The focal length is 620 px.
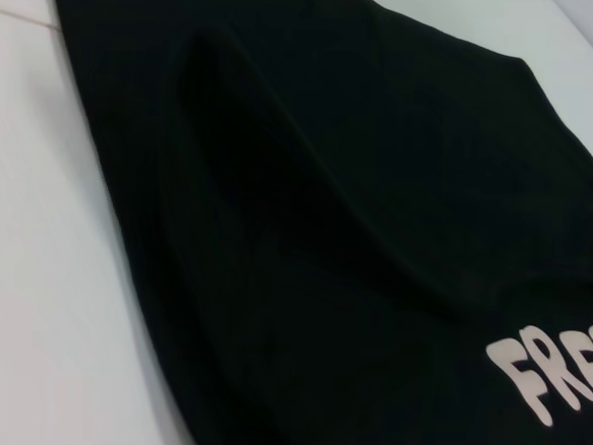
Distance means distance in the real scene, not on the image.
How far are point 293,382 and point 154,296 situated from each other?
60mm

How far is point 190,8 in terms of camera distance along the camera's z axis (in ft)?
1.170

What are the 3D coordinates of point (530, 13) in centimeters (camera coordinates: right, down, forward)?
(33.1, -29.7, 90.0)

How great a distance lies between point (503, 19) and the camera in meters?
0.789

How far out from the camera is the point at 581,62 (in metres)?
0.889

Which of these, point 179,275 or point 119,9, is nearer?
point 179,275

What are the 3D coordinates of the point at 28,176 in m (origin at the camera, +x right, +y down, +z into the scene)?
(-0.100, -0.017, 0.232)

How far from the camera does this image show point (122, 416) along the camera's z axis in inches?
7.64

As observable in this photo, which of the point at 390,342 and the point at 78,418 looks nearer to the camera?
the point at 78,418

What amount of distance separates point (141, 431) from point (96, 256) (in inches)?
2.64

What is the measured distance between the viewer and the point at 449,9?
68.0 centimetres

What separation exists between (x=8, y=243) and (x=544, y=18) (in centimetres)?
91.5

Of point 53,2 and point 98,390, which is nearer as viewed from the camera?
point 98,390

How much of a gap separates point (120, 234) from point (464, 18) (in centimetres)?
56.5

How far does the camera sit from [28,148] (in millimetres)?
241

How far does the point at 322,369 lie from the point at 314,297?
35mm

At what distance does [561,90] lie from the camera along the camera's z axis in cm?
73.4

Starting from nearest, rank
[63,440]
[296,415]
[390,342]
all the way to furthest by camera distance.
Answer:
[63,440] → [296,415] → [390,342]

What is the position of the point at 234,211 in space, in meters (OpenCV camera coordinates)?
(-0.027, -0.005, 0.273)

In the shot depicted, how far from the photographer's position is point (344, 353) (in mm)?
251

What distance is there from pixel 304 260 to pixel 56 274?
0.107 metres

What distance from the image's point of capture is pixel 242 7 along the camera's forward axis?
1.301 feet

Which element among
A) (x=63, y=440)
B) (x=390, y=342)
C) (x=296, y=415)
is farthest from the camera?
(x=390, y=342)
